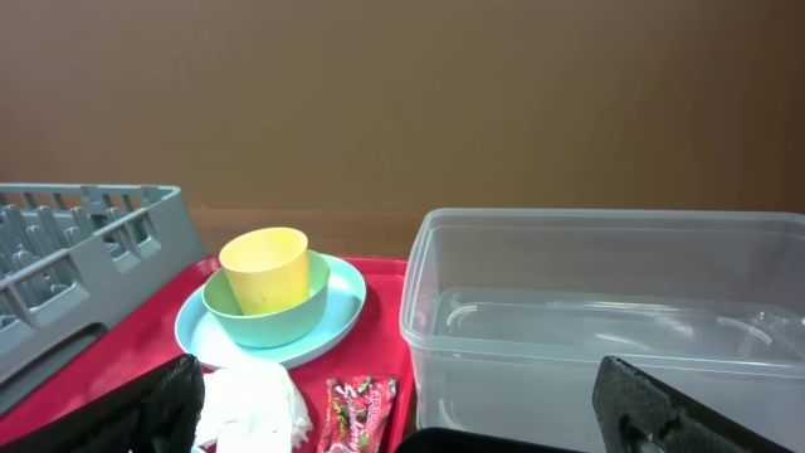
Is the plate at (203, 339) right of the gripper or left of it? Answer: Left
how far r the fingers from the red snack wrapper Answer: 23.4 cm
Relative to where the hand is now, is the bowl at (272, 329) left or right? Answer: Left
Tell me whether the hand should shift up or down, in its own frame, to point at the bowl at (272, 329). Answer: Down
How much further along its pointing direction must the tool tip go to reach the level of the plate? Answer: 23.0 cm
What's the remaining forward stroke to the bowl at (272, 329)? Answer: 20.1 cm
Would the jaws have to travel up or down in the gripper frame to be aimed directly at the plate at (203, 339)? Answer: Down
